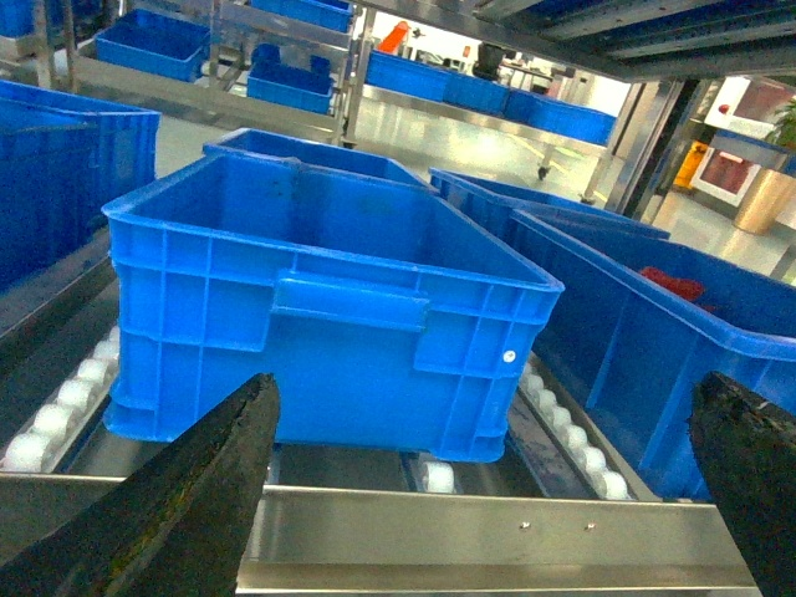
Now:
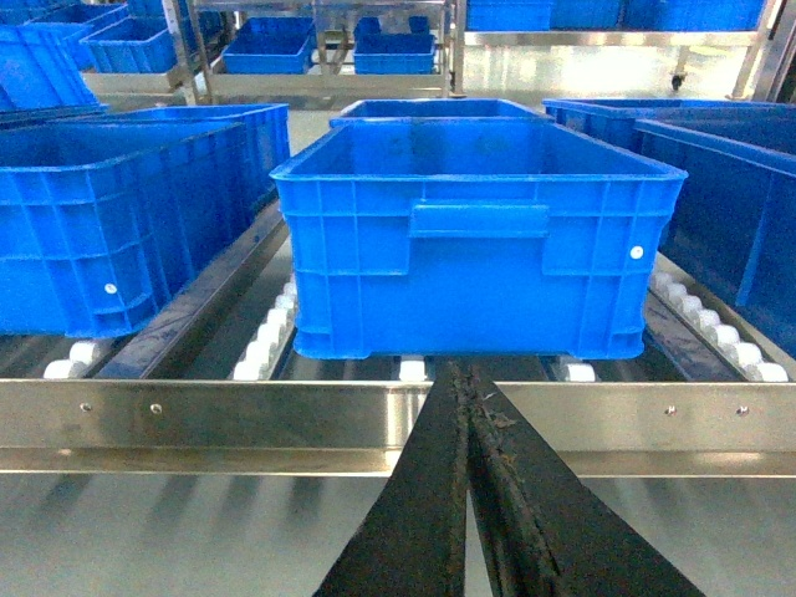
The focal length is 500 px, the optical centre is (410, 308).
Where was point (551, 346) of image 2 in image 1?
[413, 443]
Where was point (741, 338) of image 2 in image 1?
[589, 442]
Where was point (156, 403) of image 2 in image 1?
out of view
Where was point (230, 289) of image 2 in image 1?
[35, 326]
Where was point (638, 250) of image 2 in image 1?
[511, 354]
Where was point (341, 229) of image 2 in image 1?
[187, 289]
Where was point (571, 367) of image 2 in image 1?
[430, 467]
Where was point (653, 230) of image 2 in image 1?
[527, 336]
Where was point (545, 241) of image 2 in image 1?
[421, 336]
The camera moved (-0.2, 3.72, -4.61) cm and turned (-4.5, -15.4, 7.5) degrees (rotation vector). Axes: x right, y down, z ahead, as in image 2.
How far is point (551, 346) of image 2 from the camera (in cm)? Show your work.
In image 1: (413, 443)
Lens distortion: small
Corrected for the turn = (413, 443) rotated by (4.5, 15.4, -7.5) degrees = (565, 396)
Shift in y = 396 - 346 = 50 px
Pixels from centre = 396 - 308 = 88 px
Depth = (focal length * move down - pixels from centre * move ahead) / shift = (500 * 3.72 - 88 * (-4.61)) / 50 = (1860 - (-405.68)) / 50 = 2265.68 / 50 = 45.3 cm
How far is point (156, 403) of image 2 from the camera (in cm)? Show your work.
In image 1: out of view, so can't triangulate
Depth: about 39.8 cm
